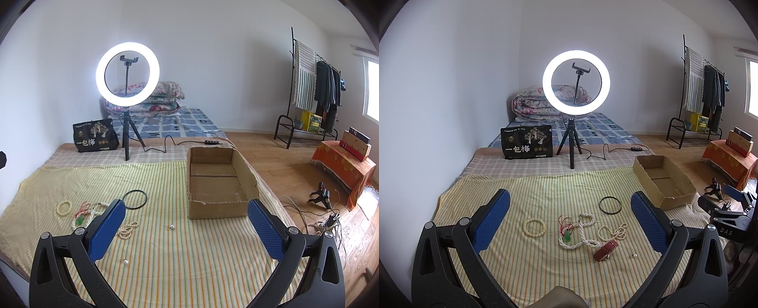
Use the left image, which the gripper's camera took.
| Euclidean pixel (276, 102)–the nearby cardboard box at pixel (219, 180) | 201 centimeters |
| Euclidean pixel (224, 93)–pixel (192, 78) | 45 centimeters |
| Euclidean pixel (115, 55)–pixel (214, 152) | 53 centimeters |
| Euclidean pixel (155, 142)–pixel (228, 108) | 142 centimeters |
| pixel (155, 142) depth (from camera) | 69 centimeters |
